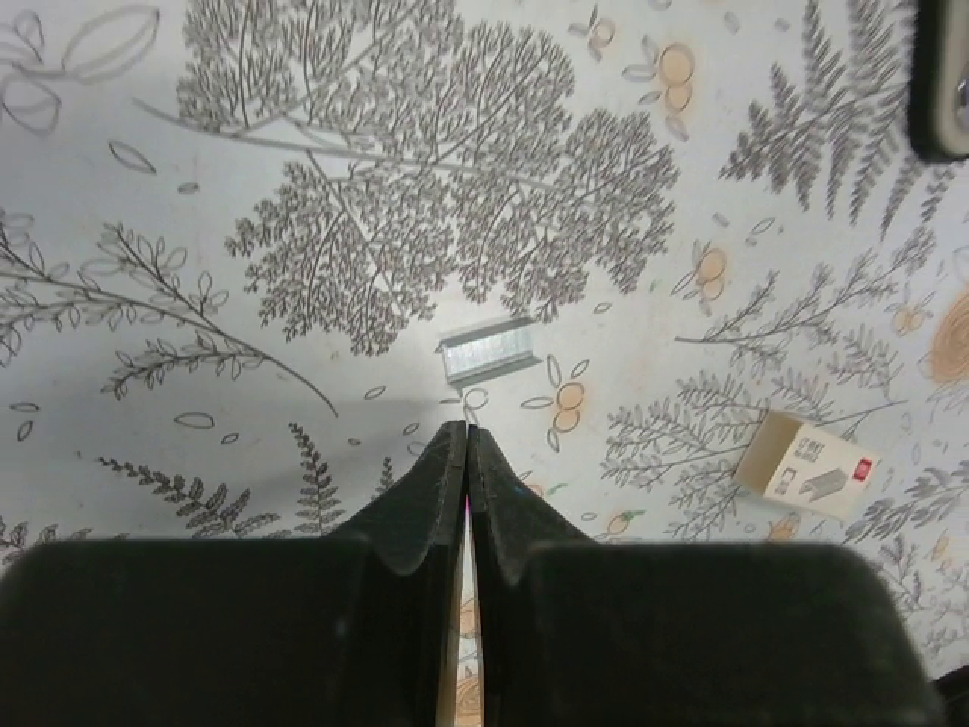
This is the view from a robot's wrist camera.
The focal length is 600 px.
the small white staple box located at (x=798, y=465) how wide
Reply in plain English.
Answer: roughly 3 cm
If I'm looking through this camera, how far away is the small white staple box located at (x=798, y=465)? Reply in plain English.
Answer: The depth is 21 cm.
